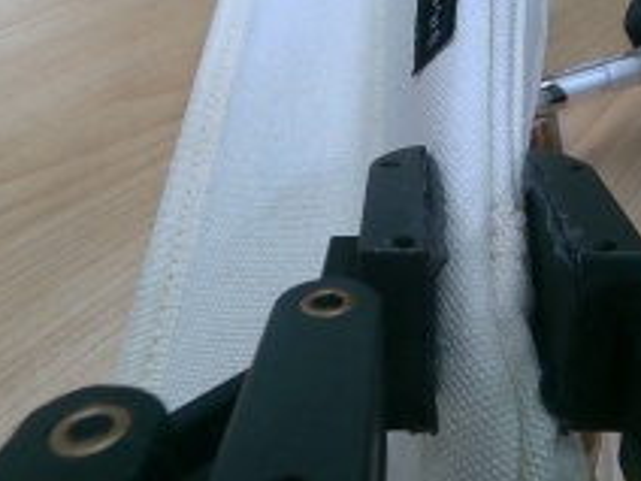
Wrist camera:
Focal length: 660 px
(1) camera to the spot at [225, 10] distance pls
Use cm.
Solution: Roughly 22.9 centimetres from the viewpoint.
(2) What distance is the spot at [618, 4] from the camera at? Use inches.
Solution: 10.5 inches or so.
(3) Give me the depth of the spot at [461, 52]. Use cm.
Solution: Its depth is about 13.8 centimetres.
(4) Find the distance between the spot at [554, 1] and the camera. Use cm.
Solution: Estimated at 26.5 centimetres.
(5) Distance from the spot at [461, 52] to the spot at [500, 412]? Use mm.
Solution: 81 millimetres
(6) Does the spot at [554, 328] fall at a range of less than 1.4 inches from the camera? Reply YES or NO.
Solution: NO
